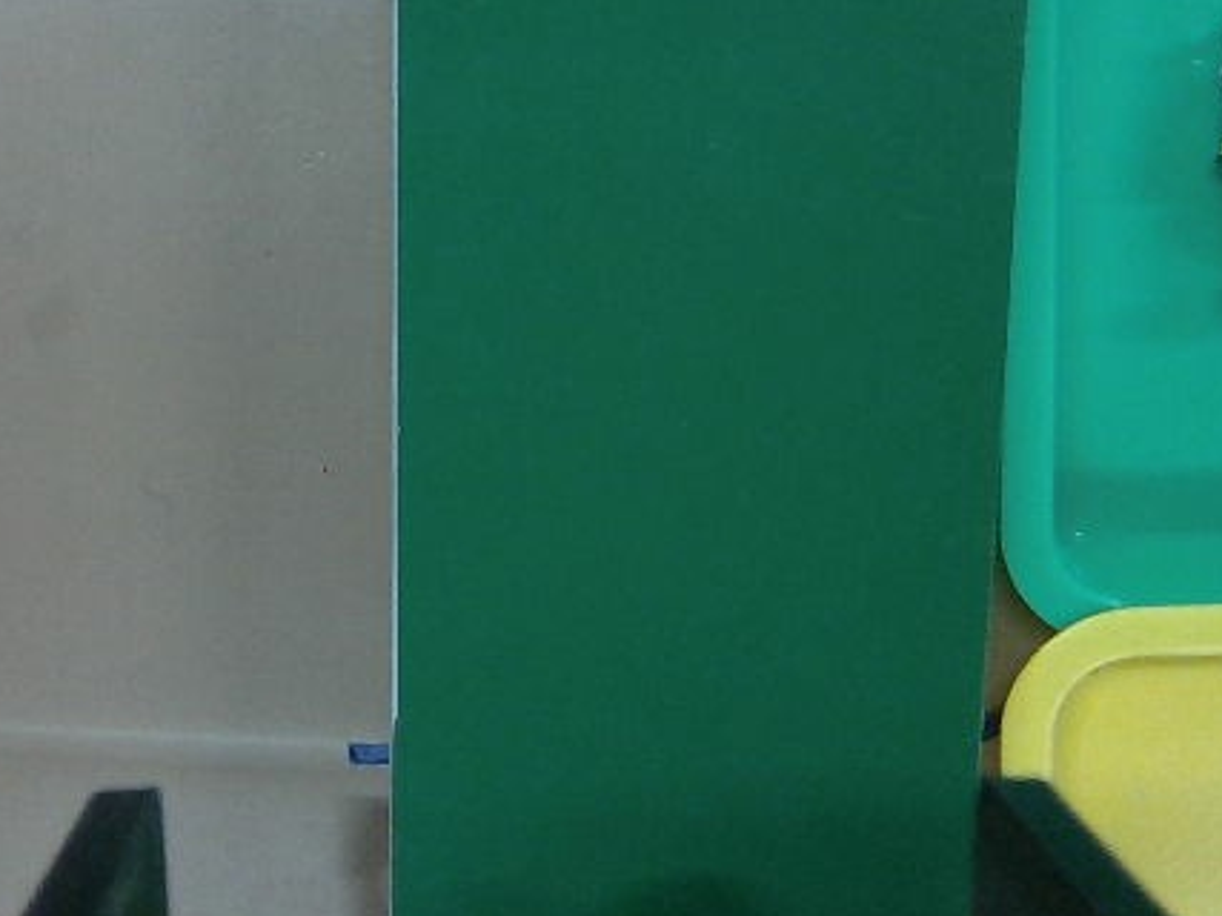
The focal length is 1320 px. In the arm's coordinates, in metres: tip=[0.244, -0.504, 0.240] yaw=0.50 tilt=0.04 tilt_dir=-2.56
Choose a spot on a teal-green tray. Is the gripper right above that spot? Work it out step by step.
Teal-green tray: pixel (1186, 390)
Going straight down, the gripper lands at: (543, 507)
Error right in the picture ~ 0.189 m
Error up in the picture ~ 0.018 m
Picture right, in the arm's axes = (cos(yaw), sin(yaw)) = (cos(0.50), sin(0.50)) = (0.878, 0.479)
Picture up, in the arm's axes = (-sin(yaw), cos(yaw)) = (-0.479, 0.878)
Move = error right * picture right + error up * picture up = 0.189 * (0.878, 0.479) + 0.018 * (-0.479, 0.878) = (0.157, 0.106) m
Goal = tip + move = (0.244, -0.504) + (0.157, 0.106) = (0.401, -0.398) m
Length of the move = sqrt(0.157**2 + 0.106**2) = 0.189 m
Lined up (within 0.02 m)? 0.189 >= 0.02, so no
